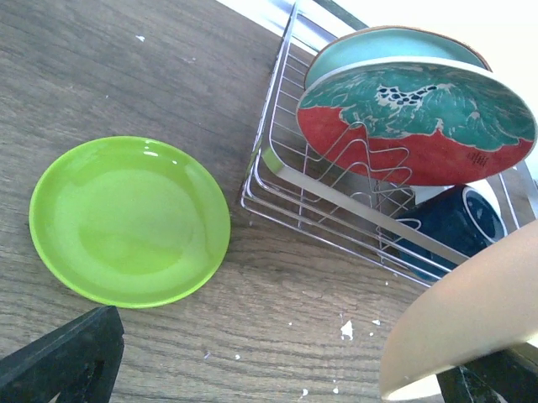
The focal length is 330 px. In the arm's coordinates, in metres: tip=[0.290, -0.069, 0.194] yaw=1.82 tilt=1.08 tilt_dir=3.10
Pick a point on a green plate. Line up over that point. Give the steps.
Green plate: at (129, 216)
Spot straight below the gripper: (152, 377)
Error right in the picture ≈ -0.041 m
Error up in the picture ≈ 0.121 m
Picture right, in the arm's axes = (cos(yaw), sin(yaw)) = (cos(1.82), sin(1.82)) = (-0.247, 0.969)
Picture up, in the arm's axes = (-sin(yaw), cos(yaw)) = (-0.969, -0.247)
Move = error right * picture right + error up * picture up = -0.041 * (-0.247, 0.969) + 0.121 * (-0.969, -0.247) = (-0.107, -0.070) m
New position = tip + move = (0.290, -0.069) + (-0.107, -0.070) = (0.183, -0.139) m
Distance to move = sqrt((-0.107)^2 + (-0.070)^2) = 0.128 m
Already lined up (within 0.02 m)? 0.128 >= 0.02, so no
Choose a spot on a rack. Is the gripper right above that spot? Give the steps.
Rack: at (329, 195)
Spot straight below the gripper: (152, 377)
Error right in the picture ≈ 0.089 m
Error up in the picture ≈ 0.119 m
Picture right, in the arm's axes = (cos(yaw), sin(yaw)) = (cos(1.82), sin(1.82)) = (-0.247, 0.969)
Picture up, in the arm's axes = (-sin(yaw), cos(yaw)) = (-0.969, -0.247)
Move = error right * picture right + error up * picture up = 0.089 * (-0.247, 0.969) + 0.119 * (-0.969, -0.247) = (-0.137, 0.057) m
New position = tip + move = (0.290, -0.069) + (-0.137, 0.057) = (0.153, -0.012) m
Distance to move = sqrt((-0.137)^2 + 0.057^2) = 0.148 m
Lined up (within 0.02 m)? 0.148 >= 0.02, so no
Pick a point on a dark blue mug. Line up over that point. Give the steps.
Dark blue mug: at (458, 217)
Spot straight below the gripper: (152, 377)
Error right in the picture ≈ 0.251 m
Error up in the picture ≈ 0.143 m
Picture right, in the arm's axes = (cos(yaw), sin(yaw)) = (cos(1.82), sin(1.82)) = (-0.247, 0.969)
Picture up, in the arm's axes = (-sin(yaw), cos(yaw)) = (-0.969, -0.247)
Move = error right * picture right + error up * picture up = 0.251 * (-0.247, 0.969) + 0.143 * (-0.969, -0.247) = (-0.201, 0.208) m
New position = tip + move = (0.290, -0.069) + (-0.201, 0.208) = (0.089, 0.139) m
Distance to move = sqrt((-0.201)^2 + 0.208^2) = 0.289 m
Already lined up (within 0.02 m)? 0.289 >= 0.02, so no
